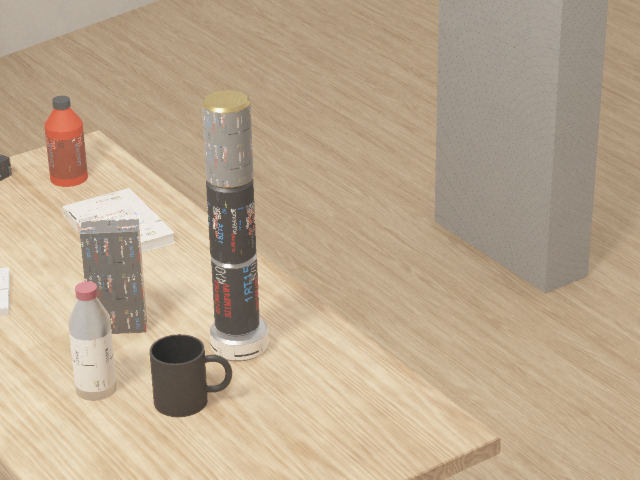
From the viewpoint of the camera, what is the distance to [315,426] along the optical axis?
7.588ft

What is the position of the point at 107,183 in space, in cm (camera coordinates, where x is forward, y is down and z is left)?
(293.2, -9.8, 36.9)

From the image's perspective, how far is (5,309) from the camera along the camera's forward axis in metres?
2.56

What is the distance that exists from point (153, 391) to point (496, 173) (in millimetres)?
1939

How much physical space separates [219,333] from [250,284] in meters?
0.10

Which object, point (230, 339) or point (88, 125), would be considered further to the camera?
point (88, 125)

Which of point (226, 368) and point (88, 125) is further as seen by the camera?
point (88, 125)

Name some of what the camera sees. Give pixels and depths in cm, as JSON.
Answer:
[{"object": "box", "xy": [116, 271], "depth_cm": 246.5}]

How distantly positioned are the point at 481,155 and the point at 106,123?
1313 millimetres

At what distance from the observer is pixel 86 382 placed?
2359mm

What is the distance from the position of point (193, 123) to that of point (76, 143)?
6.801 feet

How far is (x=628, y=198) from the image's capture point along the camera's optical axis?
4520 mm

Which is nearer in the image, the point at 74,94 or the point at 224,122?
the point at 224,122

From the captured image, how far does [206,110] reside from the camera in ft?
7.45

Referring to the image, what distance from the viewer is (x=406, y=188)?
15.057 ft

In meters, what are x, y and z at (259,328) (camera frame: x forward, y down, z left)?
(2.463, 0.129, 0.088)

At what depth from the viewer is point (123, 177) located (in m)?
2.95

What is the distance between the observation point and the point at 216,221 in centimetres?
235.1
